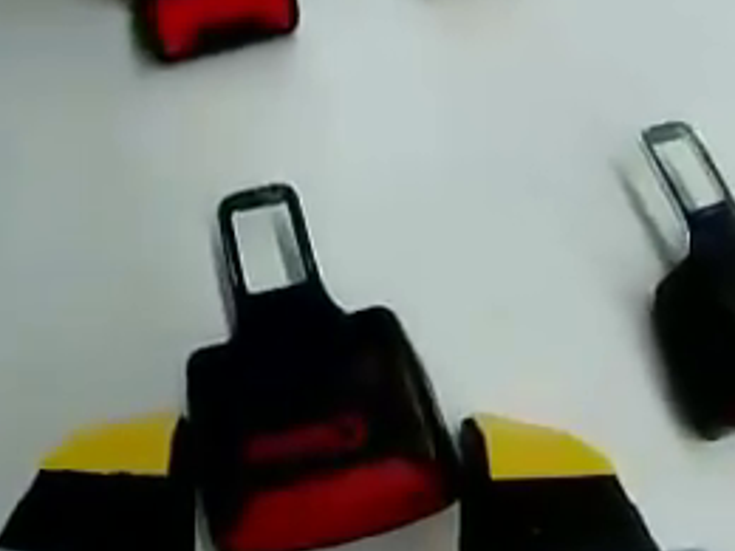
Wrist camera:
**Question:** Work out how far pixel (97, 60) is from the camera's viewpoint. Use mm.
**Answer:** 190 millimetres

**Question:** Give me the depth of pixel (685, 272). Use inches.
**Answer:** 5.5 inches

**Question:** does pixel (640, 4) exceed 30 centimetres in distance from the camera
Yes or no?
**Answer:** no

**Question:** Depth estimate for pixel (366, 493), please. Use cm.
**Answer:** 11.2 centimetres

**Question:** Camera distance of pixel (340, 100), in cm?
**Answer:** 18.0 centimetres

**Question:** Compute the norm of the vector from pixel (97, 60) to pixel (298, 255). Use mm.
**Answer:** 111 millimetres

